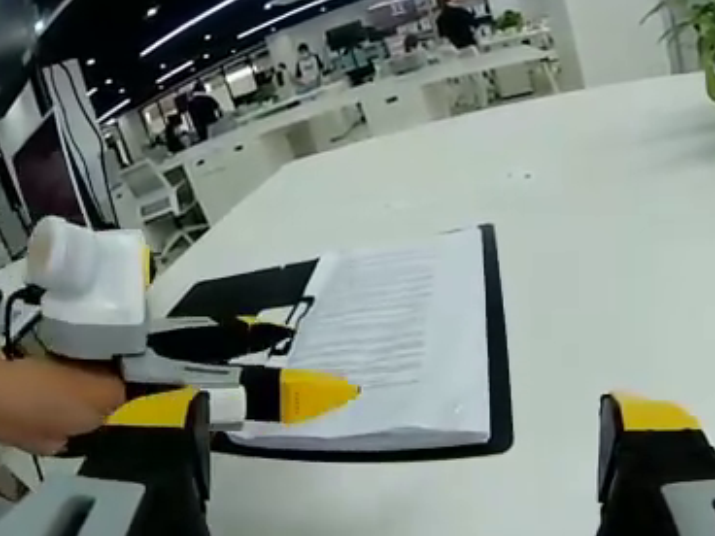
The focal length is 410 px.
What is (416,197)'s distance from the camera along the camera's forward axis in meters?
0.66

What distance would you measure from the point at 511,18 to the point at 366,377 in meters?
5.88

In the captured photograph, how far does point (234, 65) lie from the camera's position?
5.33 meters

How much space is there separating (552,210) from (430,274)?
0.606 ft

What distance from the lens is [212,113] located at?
4.33 metres

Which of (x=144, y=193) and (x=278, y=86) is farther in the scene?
(x=278, y=86)

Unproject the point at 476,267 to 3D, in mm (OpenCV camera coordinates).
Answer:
(124, 0, 415)

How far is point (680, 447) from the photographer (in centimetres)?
9.0

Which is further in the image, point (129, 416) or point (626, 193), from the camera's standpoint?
point (626, 193)

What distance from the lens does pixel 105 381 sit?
19.5 centimetres

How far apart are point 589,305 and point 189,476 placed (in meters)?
0.33

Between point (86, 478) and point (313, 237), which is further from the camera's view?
point (313, 237)

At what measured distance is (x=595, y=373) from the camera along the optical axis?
0.25 m

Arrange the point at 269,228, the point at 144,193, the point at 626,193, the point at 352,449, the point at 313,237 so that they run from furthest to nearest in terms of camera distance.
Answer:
the point at 144,193 > the point at 269,228 > the point at 313,237 > the point at 626,193 > the point at 352,449

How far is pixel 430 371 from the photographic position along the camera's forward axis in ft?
1.01

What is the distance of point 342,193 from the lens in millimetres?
813

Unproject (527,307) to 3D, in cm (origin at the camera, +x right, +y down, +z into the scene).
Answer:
(15.1, 3.8, 34.5)

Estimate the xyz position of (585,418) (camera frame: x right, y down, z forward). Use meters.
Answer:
(0.147, 0.104, 0.229)

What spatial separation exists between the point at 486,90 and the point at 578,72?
218.0 centimetres

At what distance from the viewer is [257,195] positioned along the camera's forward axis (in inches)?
42.14

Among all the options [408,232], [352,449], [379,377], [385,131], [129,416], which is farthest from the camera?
[385,131]

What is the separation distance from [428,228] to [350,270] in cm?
12.8

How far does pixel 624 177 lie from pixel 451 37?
13.997 feet
